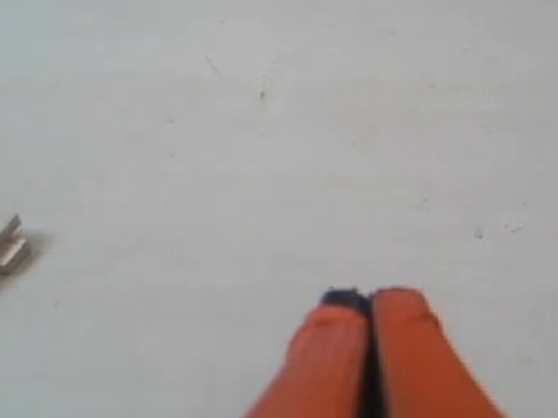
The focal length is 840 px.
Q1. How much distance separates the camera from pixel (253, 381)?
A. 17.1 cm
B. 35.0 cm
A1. B

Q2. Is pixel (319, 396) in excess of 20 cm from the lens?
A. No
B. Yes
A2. A

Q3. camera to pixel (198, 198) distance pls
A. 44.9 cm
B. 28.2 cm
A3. A

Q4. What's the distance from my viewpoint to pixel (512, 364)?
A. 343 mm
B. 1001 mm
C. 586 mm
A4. A

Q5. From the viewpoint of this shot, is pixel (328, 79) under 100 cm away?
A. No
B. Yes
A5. B

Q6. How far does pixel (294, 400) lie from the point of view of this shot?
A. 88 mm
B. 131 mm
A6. A

